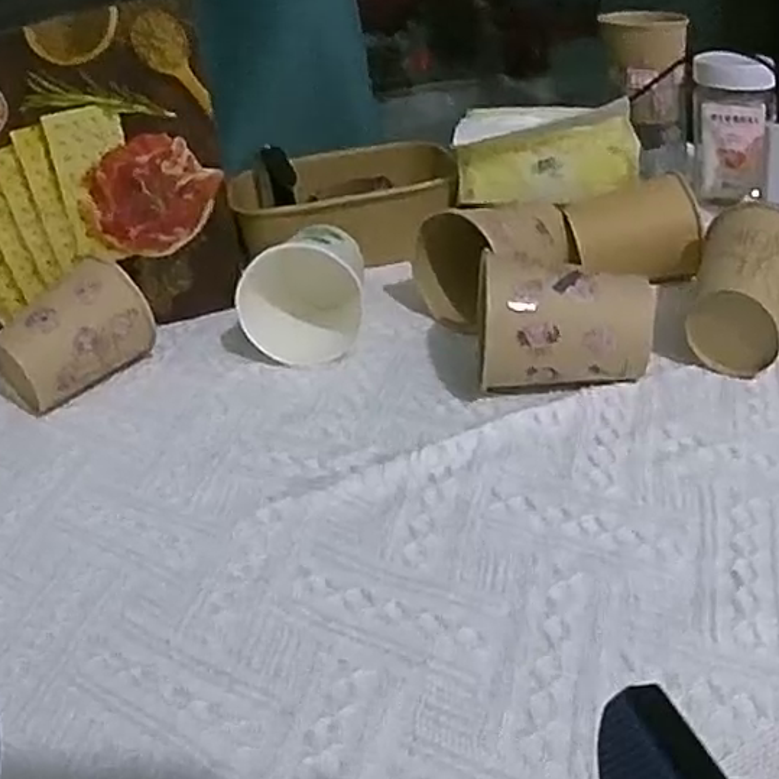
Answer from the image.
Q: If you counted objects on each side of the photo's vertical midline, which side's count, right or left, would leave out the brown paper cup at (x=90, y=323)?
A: right
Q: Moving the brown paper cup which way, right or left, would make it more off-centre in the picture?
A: left
